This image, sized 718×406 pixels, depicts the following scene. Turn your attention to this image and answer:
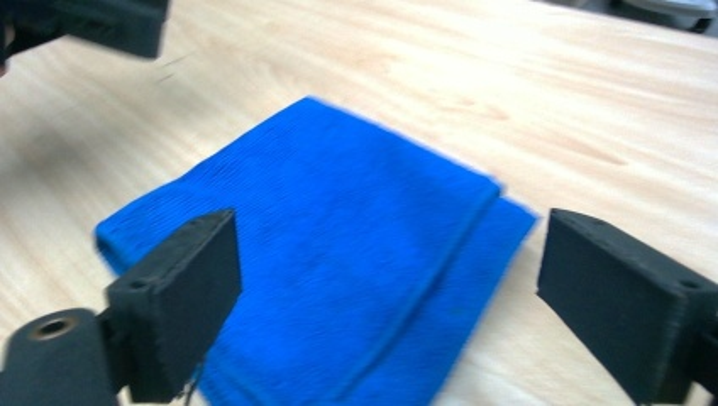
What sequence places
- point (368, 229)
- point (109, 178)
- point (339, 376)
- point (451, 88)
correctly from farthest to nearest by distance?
1. point (451, 88)
2. point (109, 178)
3. point (368, 229)
4. point (339, 376)

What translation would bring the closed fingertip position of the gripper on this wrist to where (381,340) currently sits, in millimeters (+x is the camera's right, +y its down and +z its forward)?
(0, 47, 29)

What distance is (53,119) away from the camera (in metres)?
0.28

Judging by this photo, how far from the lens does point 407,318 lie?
5.73 inches

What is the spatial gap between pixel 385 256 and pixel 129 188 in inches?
6.59

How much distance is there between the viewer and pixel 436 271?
151 millimetres

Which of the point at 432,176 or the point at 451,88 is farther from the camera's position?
the point at 451,88

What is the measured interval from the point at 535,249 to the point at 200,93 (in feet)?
0.85

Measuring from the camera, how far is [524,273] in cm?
17.0

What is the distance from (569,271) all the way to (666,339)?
24 millimetres

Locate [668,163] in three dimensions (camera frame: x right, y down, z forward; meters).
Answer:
(0.176, -0.022, 0.208)

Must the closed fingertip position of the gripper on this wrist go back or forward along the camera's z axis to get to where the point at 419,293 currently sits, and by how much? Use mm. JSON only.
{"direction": "forward", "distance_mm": 36}

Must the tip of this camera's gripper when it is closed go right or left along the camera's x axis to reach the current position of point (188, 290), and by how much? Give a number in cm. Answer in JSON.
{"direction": "left", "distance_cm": 4.1}

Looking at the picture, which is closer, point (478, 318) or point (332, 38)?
point (478, 318)

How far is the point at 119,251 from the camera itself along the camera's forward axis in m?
0.17

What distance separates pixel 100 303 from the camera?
6.86 inches

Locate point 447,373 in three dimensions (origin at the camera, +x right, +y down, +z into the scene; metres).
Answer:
(0.033, 0.063, 0.136)

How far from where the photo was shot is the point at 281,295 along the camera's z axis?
0.531 feet

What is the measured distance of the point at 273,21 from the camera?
36.7 cm

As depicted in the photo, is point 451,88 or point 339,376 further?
point 451,88

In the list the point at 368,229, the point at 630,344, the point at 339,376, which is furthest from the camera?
the point at 368,229

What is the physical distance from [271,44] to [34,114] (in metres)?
0.20

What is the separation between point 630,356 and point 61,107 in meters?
0.38

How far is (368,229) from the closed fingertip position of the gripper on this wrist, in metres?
0.06

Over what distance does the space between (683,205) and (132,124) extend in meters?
0.35

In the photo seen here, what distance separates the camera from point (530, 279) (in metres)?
0.17

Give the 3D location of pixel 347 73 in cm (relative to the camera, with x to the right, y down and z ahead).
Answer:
(-0.8, -10.3, 29.3)
